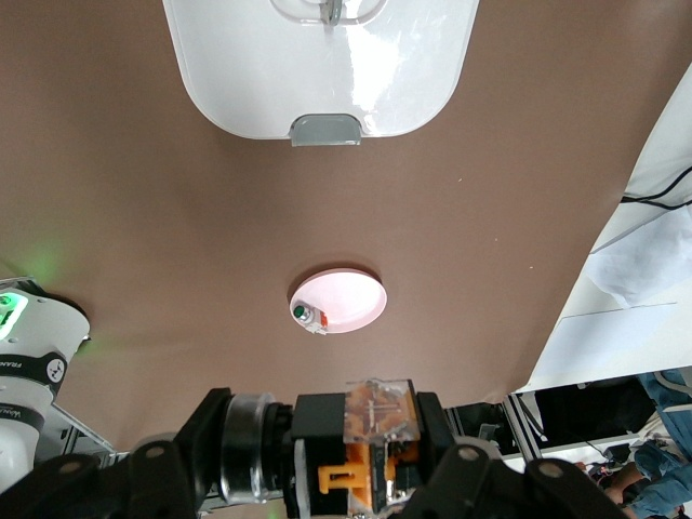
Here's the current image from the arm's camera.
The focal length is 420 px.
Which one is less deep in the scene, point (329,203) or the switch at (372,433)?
The switch at (372,433), I think.

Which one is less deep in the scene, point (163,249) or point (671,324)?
Point (163,249), I think.

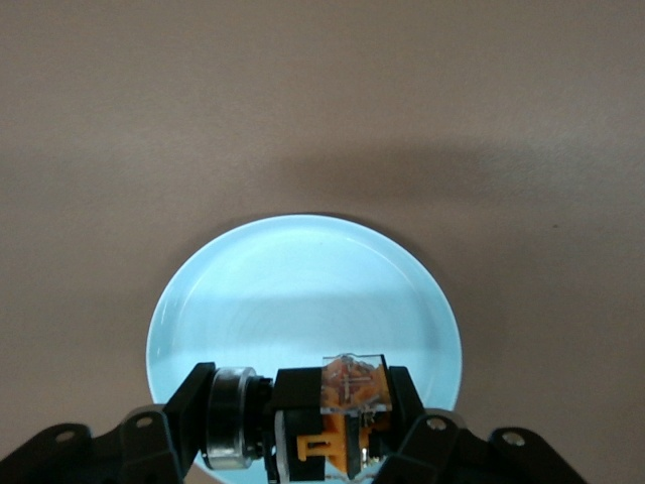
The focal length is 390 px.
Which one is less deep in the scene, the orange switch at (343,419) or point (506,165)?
The orange switch at (343,419), I think.

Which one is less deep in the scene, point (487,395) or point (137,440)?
Point (137,440), I think.

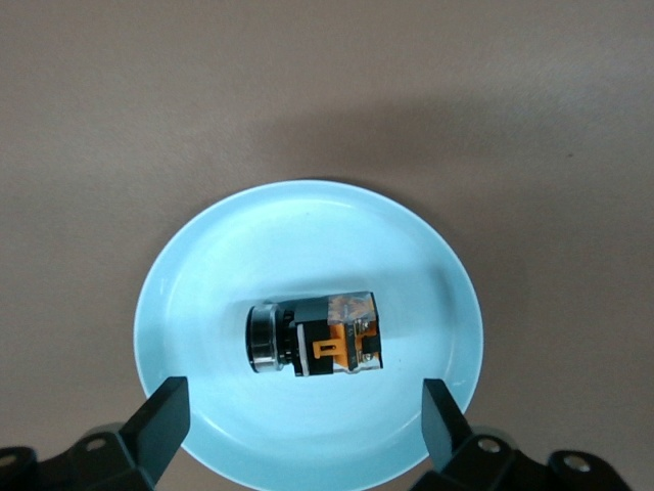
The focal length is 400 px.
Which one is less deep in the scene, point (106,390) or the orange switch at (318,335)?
The orange switch at (318,335), I think.

